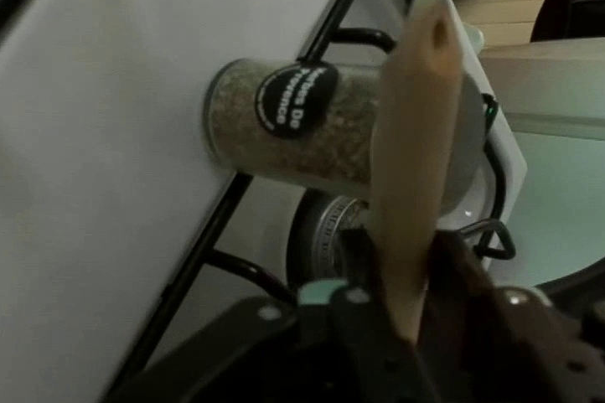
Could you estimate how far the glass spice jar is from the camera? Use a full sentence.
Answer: Judging by eye, the glass spice jar is 19 cm from the camera.
